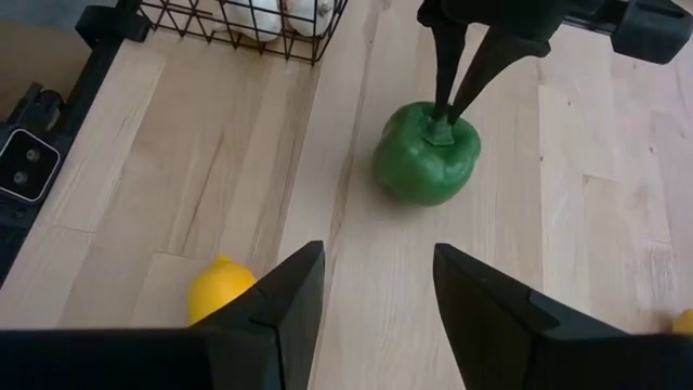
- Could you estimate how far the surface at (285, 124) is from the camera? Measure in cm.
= 32.1
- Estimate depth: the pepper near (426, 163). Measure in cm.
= 24.8
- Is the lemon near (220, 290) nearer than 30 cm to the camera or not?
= Yes.
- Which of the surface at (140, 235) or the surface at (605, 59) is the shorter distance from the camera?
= surface at (140, 235)
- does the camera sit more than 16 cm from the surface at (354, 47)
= Yes.
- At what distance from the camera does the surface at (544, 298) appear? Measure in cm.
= 7.1
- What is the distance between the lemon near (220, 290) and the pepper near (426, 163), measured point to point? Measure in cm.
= 16.3
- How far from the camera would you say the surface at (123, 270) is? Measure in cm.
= 26.2
